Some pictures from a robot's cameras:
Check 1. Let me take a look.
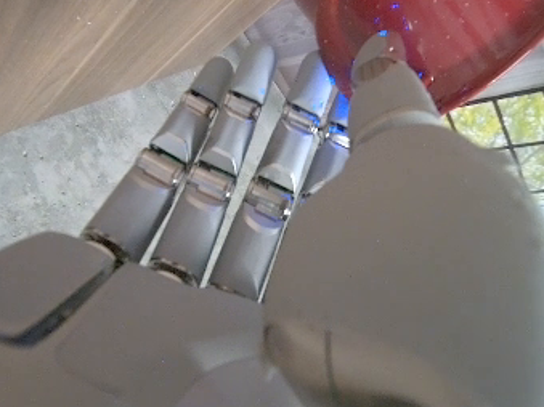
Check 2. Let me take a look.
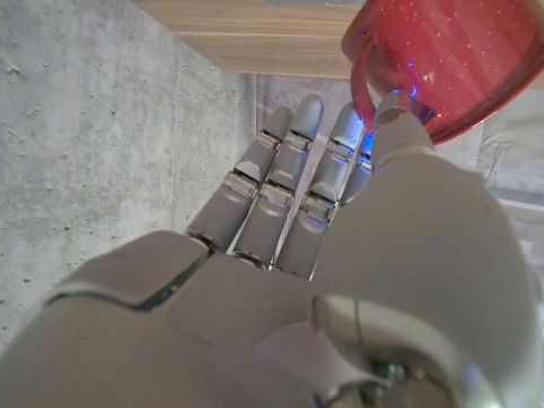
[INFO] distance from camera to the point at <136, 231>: 47.7 centimetres
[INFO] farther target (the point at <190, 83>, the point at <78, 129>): The point at <190, 83>
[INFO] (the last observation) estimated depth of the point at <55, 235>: 36.3 centimetres
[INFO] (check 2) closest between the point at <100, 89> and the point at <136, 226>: The point at <100, 89>
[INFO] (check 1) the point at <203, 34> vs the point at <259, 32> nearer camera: The point at <203, 34>
